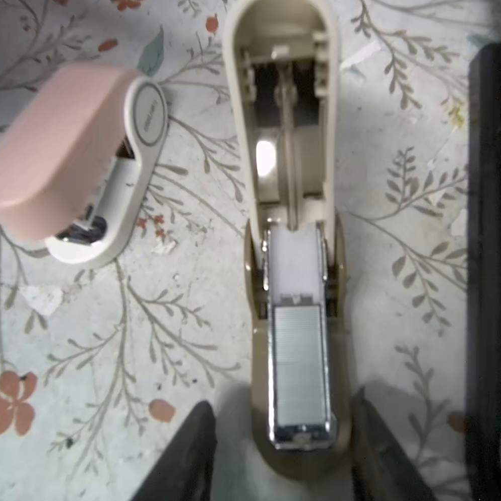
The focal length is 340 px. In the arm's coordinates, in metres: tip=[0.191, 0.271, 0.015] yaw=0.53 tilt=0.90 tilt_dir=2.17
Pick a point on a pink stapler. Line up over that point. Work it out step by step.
Pink stapler: at (64, 151)
Spot straight below the gripper: (280, 420)
Offset right in the picture ≈ -0.057 m
Offset up in the picture ≈ 0.063 m
Picture right, in the arm's axes = (cos(yaw), sin(yaw)) = (cos(0.53), sin(0.53)) = (0.863, 0.506)
Picture up, in the arm's axes = (-sin(yaw), cos(yaw)) = (-0.506, 0.863)
Move = offset right × picture right + offset up × picture up = -0.057 × (0.863, 0.506) + 0.063 × (-0.506, 0.863) = (-0.081, 0.026) m
New position = tip + move = (0.191, 0.271) + (-0.081, 0.026) = (0.110, 0.297) m
Distance to move = √((-0.081)² + 0.026²) = 0.085 m
Lined up before the move (within 0.02 m)? 0.085 ≥ 0.02, so no
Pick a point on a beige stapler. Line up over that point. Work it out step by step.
Beige stapler: at (290, 182)
Spot straight below the gripper: (280, 420)
Offset right in the picture ≈ 0.005 m
Offset up in the picture ≈ 0.052 m
Picture right, in the arm's axes = (cos(yaw), sin(yaw)) = (cos(0.53), sin(0.53)) = (0.863, 0.506)
Picture up, in the arm's axes = (-sin(yaw), cos(yaw)) = (-0.506, 0.863)
Move = offset right × picture right + offset up × picture up = 0.005 × (0.863, 0.506) + 0.052 × (-0.506, 0.863) = (-0.022, 0.047) m
New position = tip + move = (0.191, 0.271) + (-0.022, 0.047) = (0.169, 0.318) m
Distance to move = √((-0.022)² + 0.047²) = 0.052 m
Lined up before the move (within 0.02 m)? 0.052 ≥ 0.02, so no
